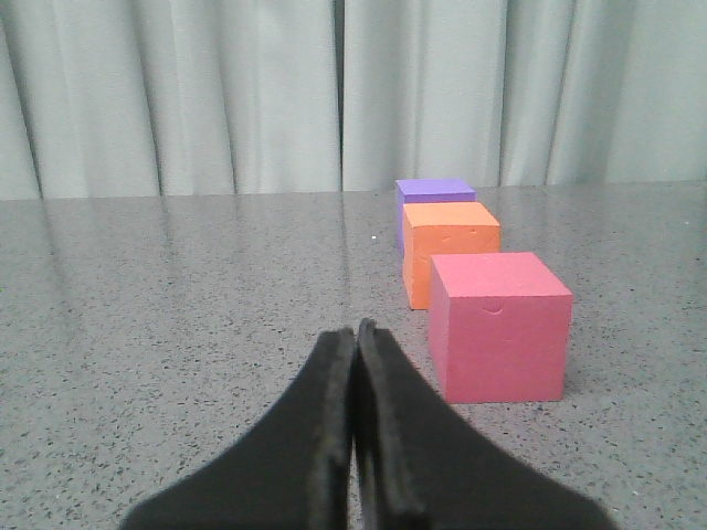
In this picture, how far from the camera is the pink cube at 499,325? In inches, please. 10.3
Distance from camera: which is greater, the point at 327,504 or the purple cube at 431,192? purple cube at 431,192
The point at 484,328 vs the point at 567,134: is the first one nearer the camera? Yes.
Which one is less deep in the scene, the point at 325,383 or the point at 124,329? point at 325,383
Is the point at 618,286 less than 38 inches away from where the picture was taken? Yes.
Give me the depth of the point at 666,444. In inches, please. 9.7
